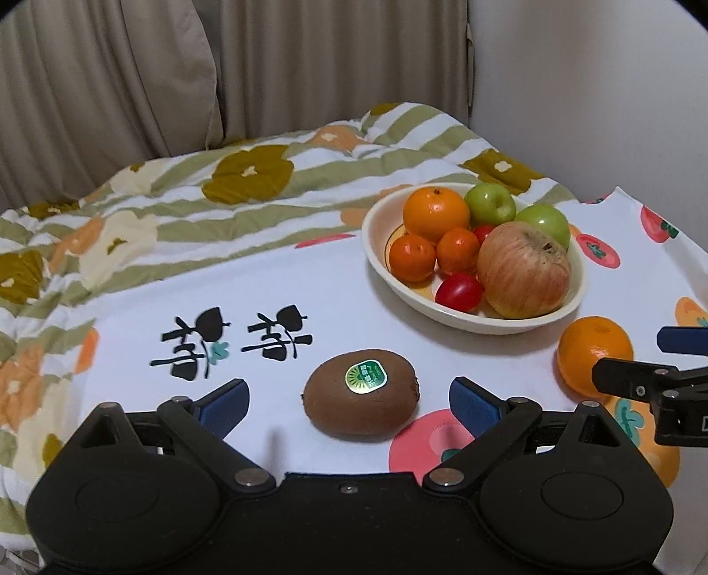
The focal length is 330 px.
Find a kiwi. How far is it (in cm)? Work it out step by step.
Location: (361, 393)
Edge pixels: (303, 392), (419, 392)
Size in pixels = 419 - 303 = 116 px
Actual size ~ 6.4 cm
Depth = focal length * actual size / size in pixels = 330 * 6.4 / 116 = 18.2 cm
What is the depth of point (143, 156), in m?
0.986
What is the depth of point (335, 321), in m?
0.250
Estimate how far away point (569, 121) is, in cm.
75.6
